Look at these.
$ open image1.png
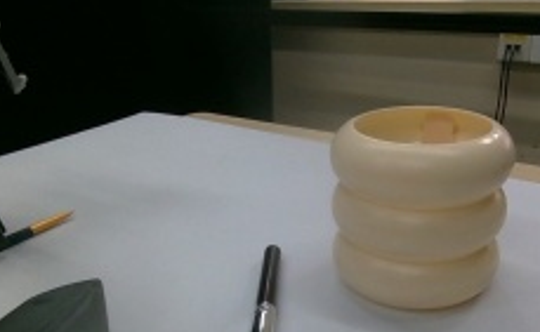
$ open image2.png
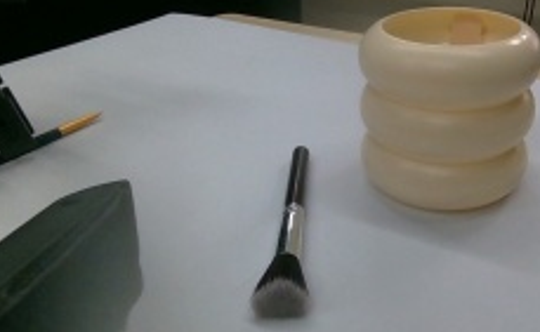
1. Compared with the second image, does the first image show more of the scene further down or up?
up
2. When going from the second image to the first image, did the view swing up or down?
up
